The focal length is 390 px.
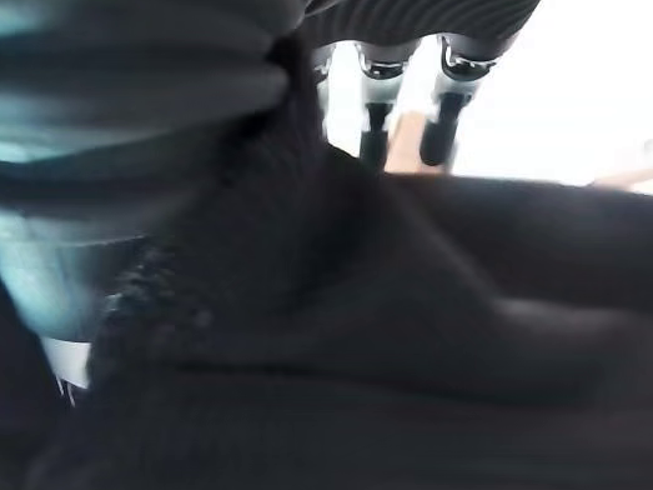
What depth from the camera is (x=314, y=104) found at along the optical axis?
0.073m

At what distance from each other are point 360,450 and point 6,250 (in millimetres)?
64

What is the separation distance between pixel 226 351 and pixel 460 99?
121 mm

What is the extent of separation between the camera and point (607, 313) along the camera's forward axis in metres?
0.083

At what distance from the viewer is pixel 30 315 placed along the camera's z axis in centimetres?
7.2

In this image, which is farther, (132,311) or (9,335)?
(9,335)

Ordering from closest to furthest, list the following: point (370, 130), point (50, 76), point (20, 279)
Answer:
point (50, 76)
point (20, 279)
point (370, 130)

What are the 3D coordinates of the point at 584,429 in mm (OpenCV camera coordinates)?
(43, 30, 64)

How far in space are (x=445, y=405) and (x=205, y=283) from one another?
44 millimetres

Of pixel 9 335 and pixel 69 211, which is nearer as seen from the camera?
pixel 69 211

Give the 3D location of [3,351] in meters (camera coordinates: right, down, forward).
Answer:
(-0.069, 0.023, 0.081)

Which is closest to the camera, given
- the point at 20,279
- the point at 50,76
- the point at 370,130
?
the point at 50,76

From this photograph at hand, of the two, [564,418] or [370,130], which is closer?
[564,418]

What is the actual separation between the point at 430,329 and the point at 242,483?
0.133 feet

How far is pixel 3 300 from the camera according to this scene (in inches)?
3.21

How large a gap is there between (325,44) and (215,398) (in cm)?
8.1

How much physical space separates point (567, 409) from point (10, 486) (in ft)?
0.337

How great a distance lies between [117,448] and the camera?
56 millimetres

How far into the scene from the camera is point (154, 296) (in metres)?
0.060

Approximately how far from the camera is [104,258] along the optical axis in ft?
0.199

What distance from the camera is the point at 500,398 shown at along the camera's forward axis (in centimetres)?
6.7

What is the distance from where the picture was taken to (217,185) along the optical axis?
6.3cm

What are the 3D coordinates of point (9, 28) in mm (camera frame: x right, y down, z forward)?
(-34, -24, 43)
